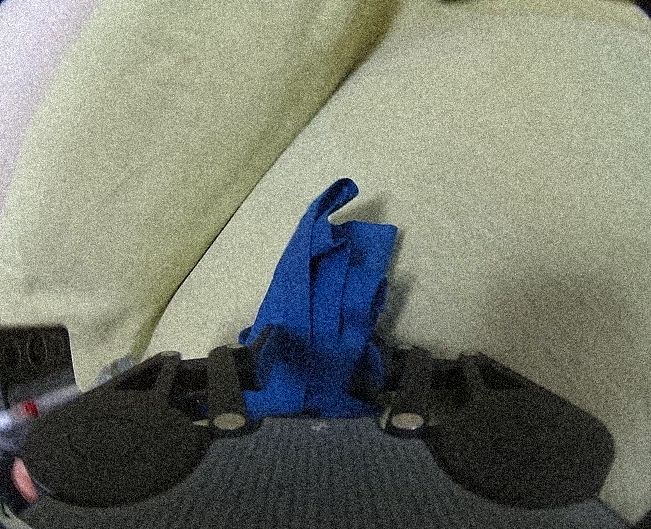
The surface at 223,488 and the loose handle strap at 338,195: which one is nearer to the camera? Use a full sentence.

Out of the surface at 223,488 and the loose handle strap at 338,195, closest to the camera is the surface at 223,488.

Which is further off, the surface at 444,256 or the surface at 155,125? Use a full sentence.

As for the surface at 444,256 and the surface at 155,125, the farther away is the surface at 155,125.

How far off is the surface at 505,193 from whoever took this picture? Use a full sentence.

The z-distance from the camera to the surface at 505,193 is 10.5 centimetres.

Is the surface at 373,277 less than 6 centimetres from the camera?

No.

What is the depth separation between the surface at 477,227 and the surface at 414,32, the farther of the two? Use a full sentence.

The camera's distance to the surface at 414,32 is greater than its distance to the surface at 477,227 by 15.4 centimetres.

